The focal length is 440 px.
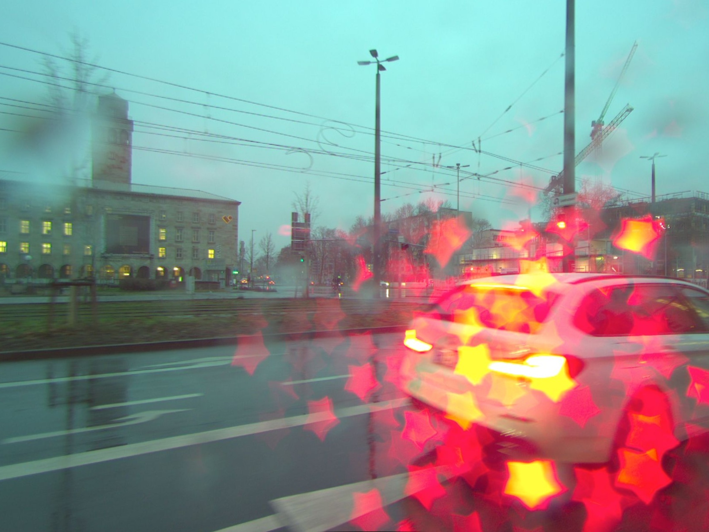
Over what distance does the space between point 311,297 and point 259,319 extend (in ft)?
35.5

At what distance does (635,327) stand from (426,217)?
2185cm

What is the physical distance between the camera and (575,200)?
15.5m

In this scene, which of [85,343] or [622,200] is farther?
[622,200]

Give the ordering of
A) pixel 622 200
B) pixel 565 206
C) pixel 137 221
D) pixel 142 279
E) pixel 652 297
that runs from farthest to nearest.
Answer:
pixel 137 221 > pixel 142 279 > pixel 565 206 > pixel 622 200 > pixel 652 297

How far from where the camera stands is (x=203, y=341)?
8.31 m

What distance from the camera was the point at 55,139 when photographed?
8683mm

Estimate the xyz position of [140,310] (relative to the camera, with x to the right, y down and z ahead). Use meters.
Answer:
(-6.23, 1.27, 13.01)

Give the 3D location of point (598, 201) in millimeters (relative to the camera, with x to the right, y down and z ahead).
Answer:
(8746, -2236, 15262)

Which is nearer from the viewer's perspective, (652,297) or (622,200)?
(652,297)

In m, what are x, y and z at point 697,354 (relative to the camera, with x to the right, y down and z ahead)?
(2.81, 0.70, 3.44)

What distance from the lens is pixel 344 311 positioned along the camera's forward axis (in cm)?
1303

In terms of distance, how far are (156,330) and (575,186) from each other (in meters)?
14.3

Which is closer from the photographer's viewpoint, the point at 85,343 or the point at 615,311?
the point at 615,311

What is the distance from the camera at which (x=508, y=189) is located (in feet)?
54.8

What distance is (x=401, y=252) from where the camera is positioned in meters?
25.0

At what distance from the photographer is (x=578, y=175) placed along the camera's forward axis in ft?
50.8

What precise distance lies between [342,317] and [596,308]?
8491 millimetres

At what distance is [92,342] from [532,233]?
14604 millimetres

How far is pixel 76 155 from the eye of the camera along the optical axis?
9.13 m

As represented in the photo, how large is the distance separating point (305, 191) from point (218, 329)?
15.5 metres

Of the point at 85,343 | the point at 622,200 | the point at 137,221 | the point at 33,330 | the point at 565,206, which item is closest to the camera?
the point at 85,343

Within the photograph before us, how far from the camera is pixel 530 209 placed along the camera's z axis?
1646cm
